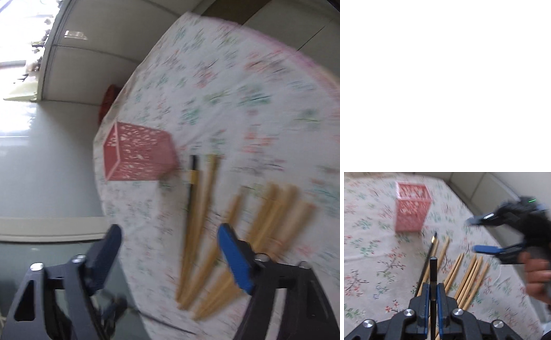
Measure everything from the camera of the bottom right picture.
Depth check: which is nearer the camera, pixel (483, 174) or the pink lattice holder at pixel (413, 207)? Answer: The pink lattice holder at pixel (413, 207).
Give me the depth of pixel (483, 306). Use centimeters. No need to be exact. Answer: About 27 cm.
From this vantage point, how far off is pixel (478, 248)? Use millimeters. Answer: About 262 mm.
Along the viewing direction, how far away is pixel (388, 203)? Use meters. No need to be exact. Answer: About 0.34 m.
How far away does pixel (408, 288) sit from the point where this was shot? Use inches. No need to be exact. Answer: About 9 in.
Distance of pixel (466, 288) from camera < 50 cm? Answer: Yes.
